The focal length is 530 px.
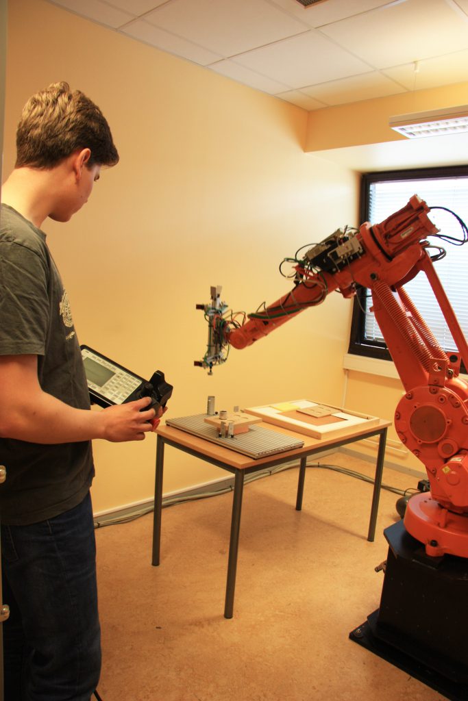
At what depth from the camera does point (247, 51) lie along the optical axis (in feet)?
9.48

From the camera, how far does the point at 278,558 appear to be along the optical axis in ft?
9.37

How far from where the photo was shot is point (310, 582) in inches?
104

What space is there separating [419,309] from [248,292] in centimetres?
155

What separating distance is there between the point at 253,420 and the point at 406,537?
874 millimetres

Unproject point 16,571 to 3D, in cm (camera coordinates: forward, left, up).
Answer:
(118, 48, -49)

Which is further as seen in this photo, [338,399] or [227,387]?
[338,399]

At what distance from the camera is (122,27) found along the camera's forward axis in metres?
2.66

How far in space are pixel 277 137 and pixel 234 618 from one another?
3018 millimetres

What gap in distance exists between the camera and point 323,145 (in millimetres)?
3850

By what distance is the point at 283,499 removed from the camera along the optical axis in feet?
11.8

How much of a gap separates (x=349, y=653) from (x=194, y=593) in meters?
0.74

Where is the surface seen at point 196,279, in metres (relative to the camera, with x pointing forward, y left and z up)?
(3.34, 0.23, 0.45)

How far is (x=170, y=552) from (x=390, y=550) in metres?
1.20

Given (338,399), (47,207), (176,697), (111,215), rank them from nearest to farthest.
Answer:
(47,207) < (176,697) < (111,215) < (338,399)

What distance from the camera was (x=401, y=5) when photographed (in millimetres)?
2340

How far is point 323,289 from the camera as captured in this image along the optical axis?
6.86ft

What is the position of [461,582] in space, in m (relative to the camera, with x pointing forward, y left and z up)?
(1.94, -0.84, -0.85)

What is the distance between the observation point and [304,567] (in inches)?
110

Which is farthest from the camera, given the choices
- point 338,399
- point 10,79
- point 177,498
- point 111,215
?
point 338,399

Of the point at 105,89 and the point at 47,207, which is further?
the point at 105,89

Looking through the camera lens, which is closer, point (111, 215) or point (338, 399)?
point (111, 215)

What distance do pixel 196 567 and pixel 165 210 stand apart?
198 centimetres
